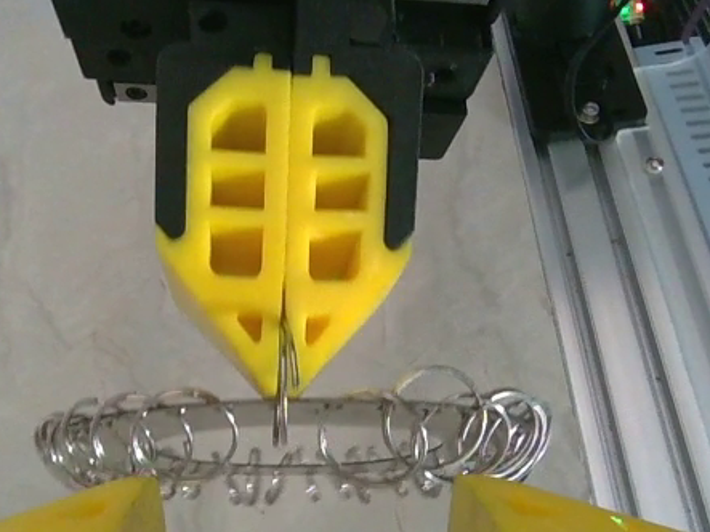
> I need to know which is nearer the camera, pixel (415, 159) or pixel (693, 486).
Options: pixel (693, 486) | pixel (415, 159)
pixel (415, 159)
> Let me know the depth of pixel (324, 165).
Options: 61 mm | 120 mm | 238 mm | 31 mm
120 mm
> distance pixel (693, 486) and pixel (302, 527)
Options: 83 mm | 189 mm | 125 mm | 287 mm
189 mm
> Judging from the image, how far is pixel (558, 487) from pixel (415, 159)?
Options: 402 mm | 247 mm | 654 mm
247 mm
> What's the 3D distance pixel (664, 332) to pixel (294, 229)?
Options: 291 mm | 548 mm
291 mm
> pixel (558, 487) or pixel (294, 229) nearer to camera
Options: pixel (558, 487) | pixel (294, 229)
pixel (294, 229)
